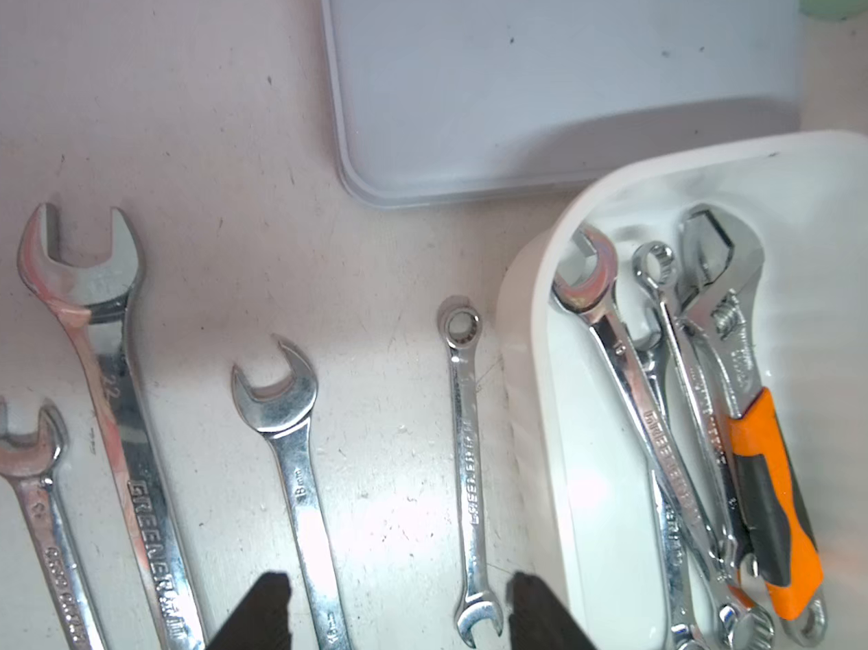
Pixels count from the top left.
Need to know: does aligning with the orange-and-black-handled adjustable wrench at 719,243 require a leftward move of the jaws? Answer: no
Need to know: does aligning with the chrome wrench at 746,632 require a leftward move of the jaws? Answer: no
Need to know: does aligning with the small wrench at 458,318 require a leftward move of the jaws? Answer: no
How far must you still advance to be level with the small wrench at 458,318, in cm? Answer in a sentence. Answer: The small wrench at 458,318 lies ahead of the gripper tips, along the gripper axis, by 12.7 cm.
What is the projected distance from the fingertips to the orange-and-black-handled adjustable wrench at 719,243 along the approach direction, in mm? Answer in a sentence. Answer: Along where the gripper points, the separation between its tips and the orange-and-black-handled adjustable wrench at 719,243 is 152 mm.
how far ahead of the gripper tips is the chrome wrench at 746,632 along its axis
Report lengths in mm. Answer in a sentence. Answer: Ignoring sideways offset, the chrome wrench at 746,632 is ahead of the fingertips along the gripper's pointing direction by 84 mm.
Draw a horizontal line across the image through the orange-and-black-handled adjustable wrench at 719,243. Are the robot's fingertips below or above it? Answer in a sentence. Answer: In the image, the robot's fingertips are below the orange-and-black-handled adjustable wrench at 719,243.
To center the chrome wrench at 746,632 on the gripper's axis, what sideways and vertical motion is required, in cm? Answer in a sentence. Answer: The sideways and vertical offset from the gripper's axis to the chrome wrench at 746,632 is 17.9 cm right and 14.2 cm down.
